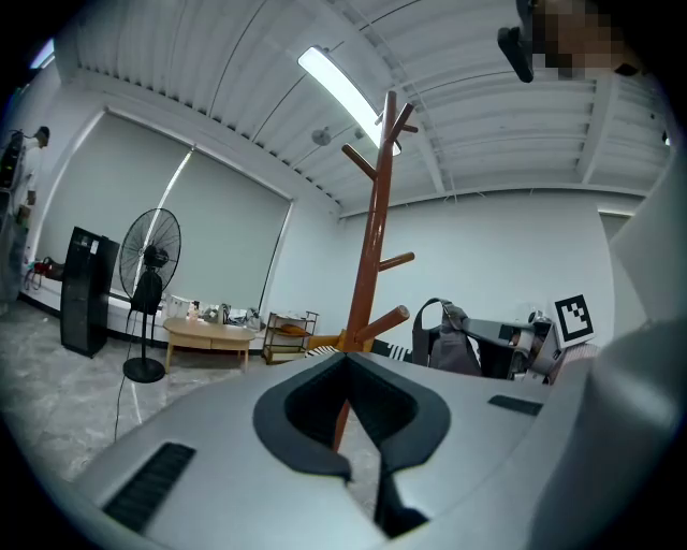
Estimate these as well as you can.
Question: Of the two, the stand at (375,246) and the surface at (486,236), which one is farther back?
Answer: surface at (486,236)

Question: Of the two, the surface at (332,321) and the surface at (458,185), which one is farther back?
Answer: surface at (332,321)

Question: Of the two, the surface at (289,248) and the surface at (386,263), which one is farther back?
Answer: surface at (289,248)

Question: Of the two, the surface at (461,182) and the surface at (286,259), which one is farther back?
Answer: surface at (286,259)

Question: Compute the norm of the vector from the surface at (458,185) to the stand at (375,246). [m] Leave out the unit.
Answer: 2.30

